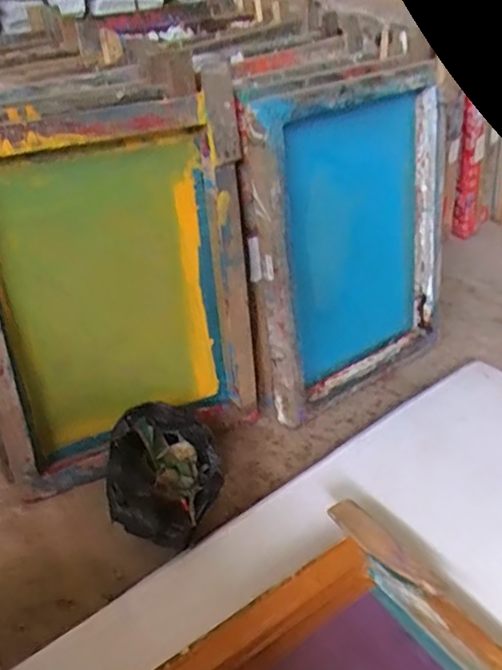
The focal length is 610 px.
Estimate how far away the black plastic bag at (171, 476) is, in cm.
77.8
